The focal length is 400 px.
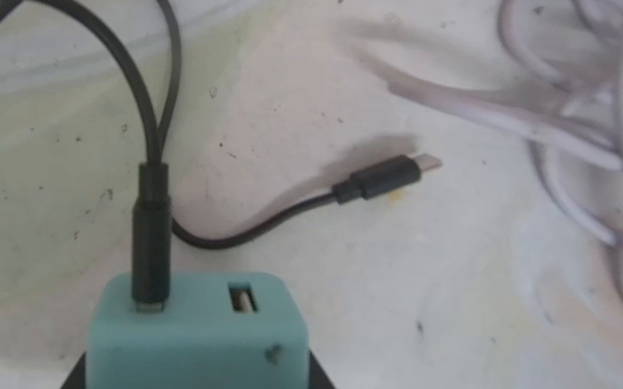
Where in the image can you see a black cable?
[140, 92]

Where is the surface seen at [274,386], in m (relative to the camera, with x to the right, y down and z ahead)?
(-0.007, 0.031, 0.075)

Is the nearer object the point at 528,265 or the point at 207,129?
the point at 207,129

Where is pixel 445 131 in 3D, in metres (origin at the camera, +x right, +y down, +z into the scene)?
(0.038, -0.019, 0.138)

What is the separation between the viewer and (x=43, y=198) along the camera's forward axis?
0.10m

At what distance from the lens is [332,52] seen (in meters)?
0.13

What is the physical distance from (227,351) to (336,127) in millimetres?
75

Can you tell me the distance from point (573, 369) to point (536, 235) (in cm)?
3.9

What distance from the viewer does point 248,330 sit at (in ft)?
0.24

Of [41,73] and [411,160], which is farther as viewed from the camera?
[411,160]

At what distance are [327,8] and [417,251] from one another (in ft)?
0.24

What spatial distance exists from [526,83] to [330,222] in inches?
2.89

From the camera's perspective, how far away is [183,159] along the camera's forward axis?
0.11 metres

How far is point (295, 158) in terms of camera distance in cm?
12.5

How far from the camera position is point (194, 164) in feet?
0.38

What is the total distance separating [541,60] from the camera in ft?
0.46

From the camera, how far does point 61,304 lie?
10.6cm

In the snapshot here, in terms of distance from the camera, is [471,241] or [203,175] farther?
[471,241]
